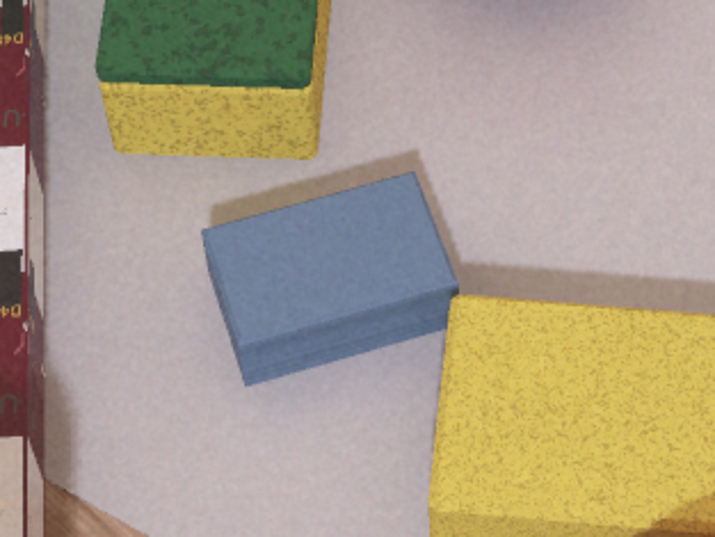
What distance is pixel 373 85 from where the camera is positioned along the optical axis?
63.5 centimetres

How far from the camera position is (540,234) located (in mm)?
607

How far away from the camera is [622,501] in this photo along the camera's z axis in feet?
1.748

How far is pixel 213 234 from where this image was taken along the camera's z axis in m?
0.583

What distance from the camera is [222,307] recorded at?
1.919 feet
